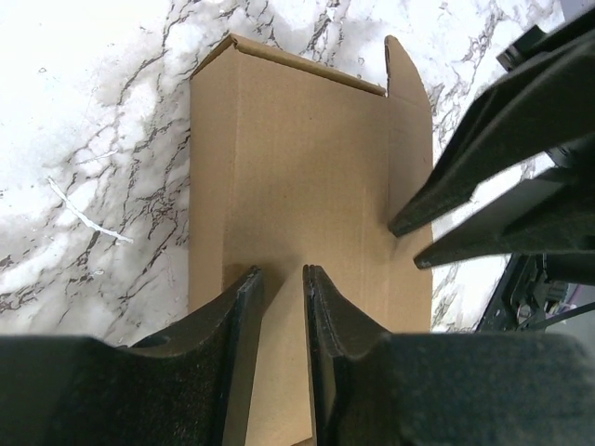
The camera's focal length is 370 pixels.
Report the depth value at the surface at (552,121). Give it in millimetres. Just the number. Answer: 101
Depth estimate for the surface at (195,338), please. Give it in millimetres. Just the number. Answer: 75
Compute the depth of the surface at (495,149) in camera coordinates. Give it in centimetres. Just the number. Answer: 12.3
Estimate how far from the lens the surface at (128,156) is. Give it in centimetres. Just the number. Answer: 16.9
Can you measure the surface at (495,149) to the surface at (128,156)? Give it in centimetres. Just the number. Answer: 15.4
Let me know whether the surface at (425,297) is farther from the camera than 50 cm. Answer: Nope.
